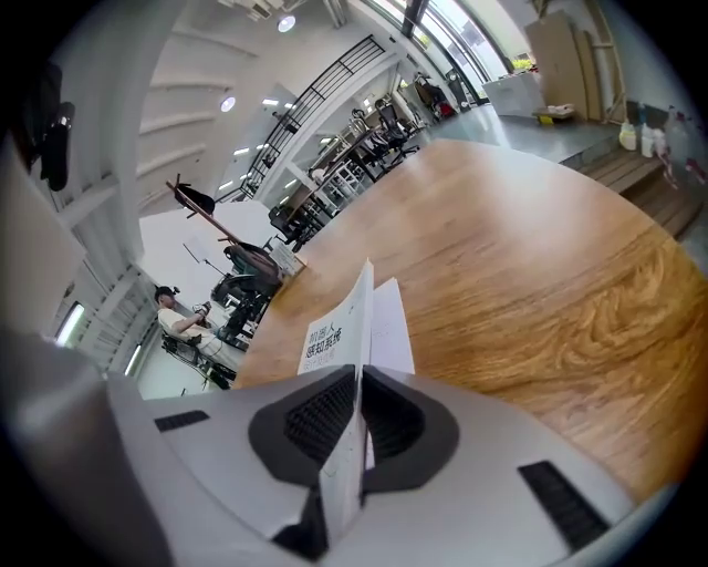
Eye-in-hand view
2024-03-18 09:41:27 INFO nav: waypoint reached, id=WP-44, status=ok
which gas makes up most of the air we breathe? nitrogen
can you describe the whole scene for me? a gripper with black fingertips is holding a white booklet with chinese text over a wood-grain table. behind it is a bright, open workspace with desks, office chairs and an upper level with a black railing. someone in a light top and a dark cap is sitting off to the left.
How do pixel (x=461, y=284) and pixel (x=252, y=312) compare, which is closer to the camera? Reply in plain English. Closer: pixel (x=461, y=284)
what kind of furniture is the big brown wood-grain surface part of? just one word table
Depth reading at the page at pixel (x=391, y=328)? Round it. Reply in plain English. 7 in or so.
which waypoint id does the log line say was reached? WP-44
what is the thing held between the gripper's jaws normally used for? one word reading
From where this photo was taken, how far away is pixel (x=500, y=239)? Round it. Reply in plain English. Around 6 in.
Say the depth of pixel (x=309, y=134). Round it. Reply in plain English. About 152 in.
